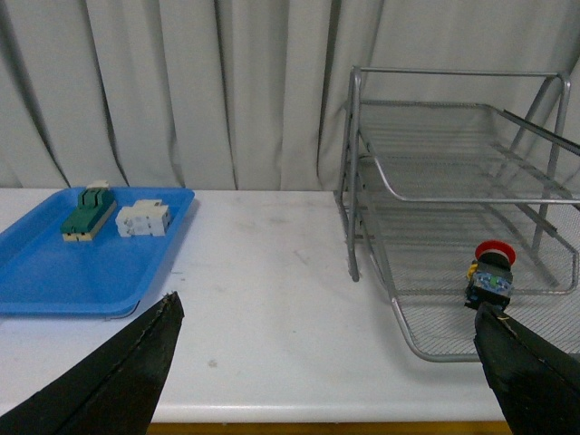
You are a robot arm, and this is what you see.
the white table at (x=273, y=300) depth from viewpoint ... 0.48 metres
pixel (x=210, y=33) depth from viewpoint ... 0.57 metres
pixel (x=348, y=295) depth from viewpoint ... 0.49 metres
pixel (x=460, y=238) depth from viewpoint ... 0.60 metres
